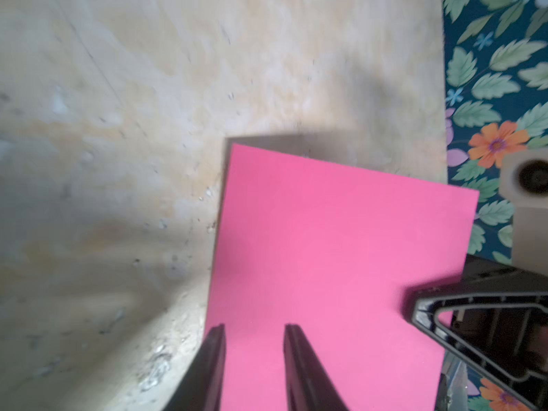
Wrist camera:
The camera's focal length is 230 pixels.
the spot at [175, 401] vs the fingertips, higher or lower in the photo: lower
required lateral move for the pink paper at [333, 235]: right
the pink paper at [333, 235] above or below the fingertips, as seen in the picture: above
